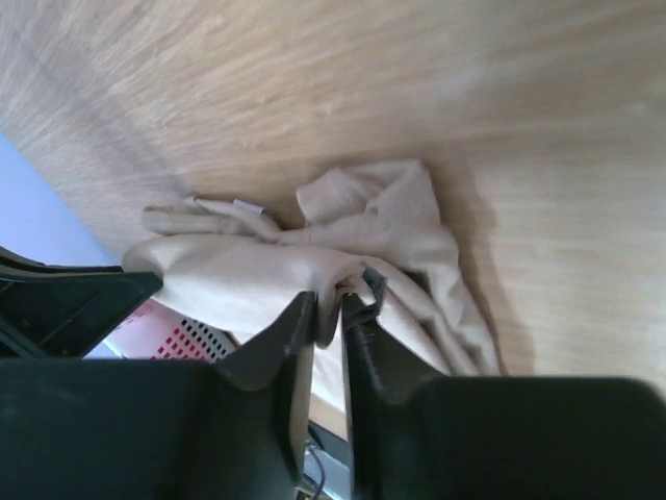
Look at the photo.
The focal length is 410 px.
Q1. Is the tan cloth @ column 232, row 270 sitting left or right of the fingertips?
A1. Left

Q2. How far must you still advance to be level with the tan cloth? In cm, please.
A2. 5.1 cm

